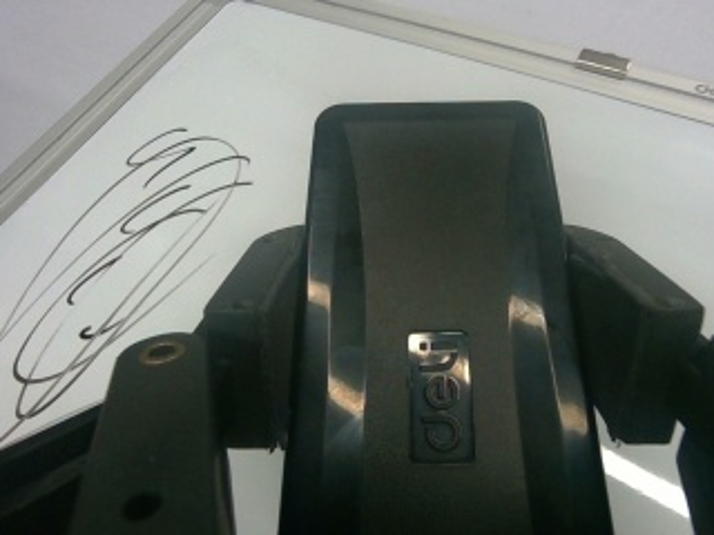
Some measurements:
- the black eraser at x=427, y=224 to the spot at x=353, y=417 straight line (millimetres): 34
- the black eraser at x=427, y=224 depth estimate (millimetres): 83
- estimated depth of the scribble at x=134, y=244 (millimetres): 172
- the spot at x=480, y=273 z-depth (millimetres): 78
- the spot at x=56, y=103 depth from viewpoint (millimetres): 229
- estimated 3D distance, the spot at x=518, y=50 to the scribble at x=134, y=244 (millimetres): 160
